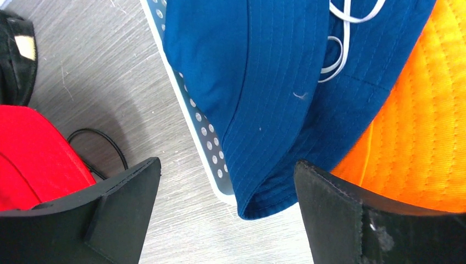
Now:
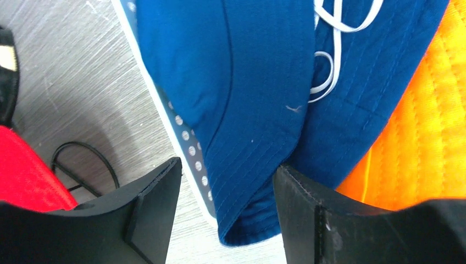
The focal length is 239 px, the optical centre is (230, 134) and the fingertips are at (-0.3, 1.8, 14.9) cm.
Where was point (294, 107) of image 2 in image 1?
[300, 94]
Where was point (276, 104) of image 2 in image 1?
[284, 92]
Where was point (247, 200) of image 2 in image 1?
[261, 180]
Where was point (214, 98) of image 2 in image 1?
[229, 87]
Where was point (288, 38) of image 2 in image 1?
[303, 34]
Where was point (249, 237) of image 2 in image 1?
[268, 209]
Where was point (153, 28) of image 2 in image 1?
[180, 18]
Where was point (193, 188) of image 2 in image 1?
[204, 166]
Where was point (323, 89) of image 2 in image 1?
[333, 69]
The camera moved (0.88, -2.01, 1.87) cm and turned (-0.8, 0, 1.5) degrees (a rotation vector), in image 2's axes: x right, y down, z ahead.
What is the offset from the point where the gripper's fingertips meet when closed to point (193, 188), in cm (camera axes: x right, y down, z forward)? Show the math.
Same point in image 1: (204, 166)
Lens distortion: small
With the camera's turn undone = (204, 166) rotated by (0.8, 0, -1.5) degrees = (205, 163)
Parallax in y = 163 − 188 = -25 px
Pixels from centre = 163 − 134 = 29 px
Depth = (focal length × move down − pixels from centre × move ahead) / parallax = (239 × (-2.01) − 29 × 1.87) / (-25) = (-480.39 − 54.23) / (-25) = -534.62 / (-25) = 21.4 cm
Right of the camera = (x − centre x) × depth / focal length = (193 − 230) × 21.4 / 239 = -3.3 cm
Down from the camera = (y − centre y) × depth / focal length = (188 − 134) × 21.4 / 239 = 4.8 cm
From the fingertips = (right, down, depth) − fingertips = (-3.3, 4.8, 21.4) − (-0.3, 1.8, 14.9) = (-3.0, 3.0, 6.5) cm
Between the fingers? no
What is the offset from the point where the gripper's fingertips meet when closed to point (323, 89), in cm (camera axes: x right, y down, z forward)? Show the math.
Same point in image 1: (333, 69)
Lens distortion: small
With the camera's turn undone = (333, 69) rotated by (0.8, 0, -1.5) degrees = (332, 63)
Parallax in y = 63 − 89 = -26 px
Pixels from centre = 63 − 134 = -71 px
Depth = (focal length × move down − pixels from centre × move ahead) / parallax = (239 × (-2.01) − (-71) × 1.87) / (-26) = (-480.39 − (-132.77)) / (-26) = -347.62 / (-26) = 13.4 cm
Right of the camera ≈ 5.3 cm
Down from the camera ≈ -2.6 cm
From the fingertips = (right, down, depth) − fingertips = (5.3, -2.6, 13.4) − (-0.3, 1.8, 14.9) = (5.6, -4.4, -1.5) cm
Between the fingers? no
